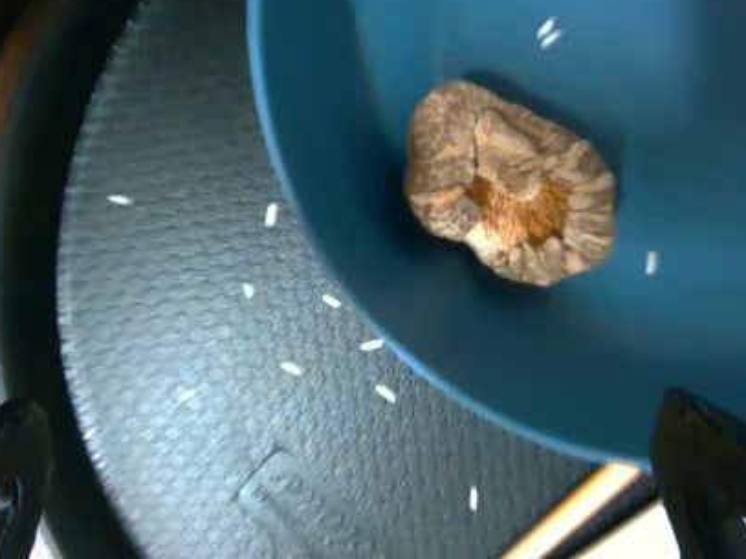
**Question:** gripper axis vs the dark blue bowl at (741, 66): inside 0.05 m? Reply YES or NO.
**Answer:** NO

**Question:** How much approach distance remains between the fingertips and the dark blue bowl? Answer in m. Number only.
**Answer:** 0.098

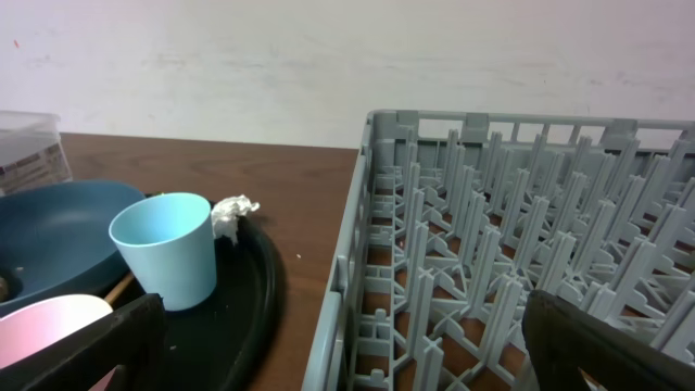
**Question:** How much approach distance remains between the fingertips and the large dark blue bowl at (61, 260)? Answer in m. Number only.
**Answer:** 0.227

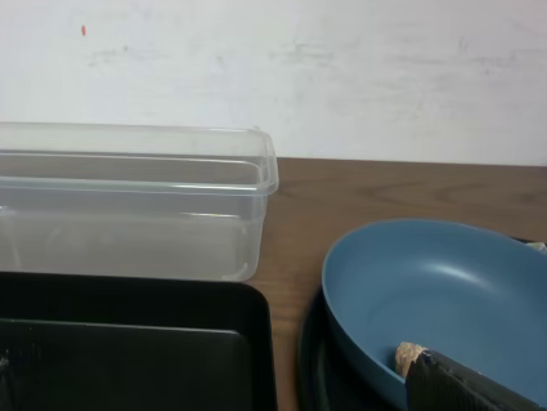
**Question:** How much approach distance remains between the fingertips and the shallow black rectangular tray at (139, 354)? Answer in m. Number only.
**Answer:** 0.156

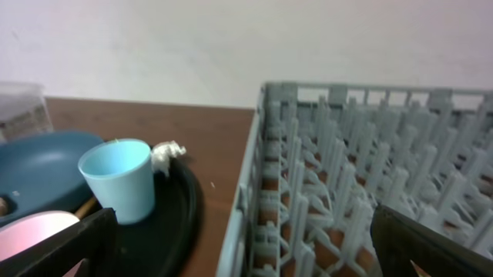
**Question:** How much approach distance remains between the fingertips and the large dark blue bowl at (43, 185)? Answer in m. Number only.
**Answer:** 0.231

